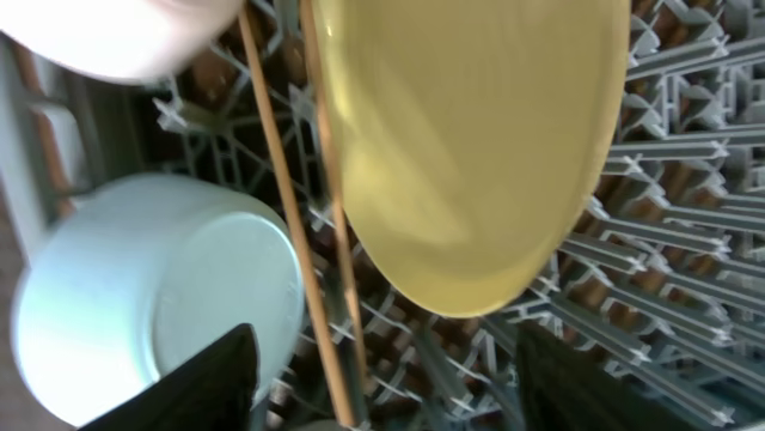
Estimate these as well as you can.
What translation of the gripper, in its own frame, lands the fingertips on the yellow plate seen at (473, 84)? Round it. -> Right 3 cm, up 6 cm and forward 7 cm.
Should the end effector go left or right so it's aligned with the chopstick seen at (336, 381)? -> Left.
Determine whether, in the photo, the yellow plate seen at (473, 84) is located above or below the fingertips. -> Above.
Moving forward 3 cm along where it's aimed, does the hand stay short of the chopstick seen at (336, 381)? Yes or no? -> Yes.
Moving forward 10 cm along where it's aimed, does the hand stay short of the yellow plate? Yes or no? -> No.
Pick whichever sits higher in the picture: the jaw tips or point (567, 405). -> The jaw tips.
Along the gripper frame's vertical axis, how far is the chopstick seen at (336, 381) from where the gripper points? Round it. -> Down 8 cm.
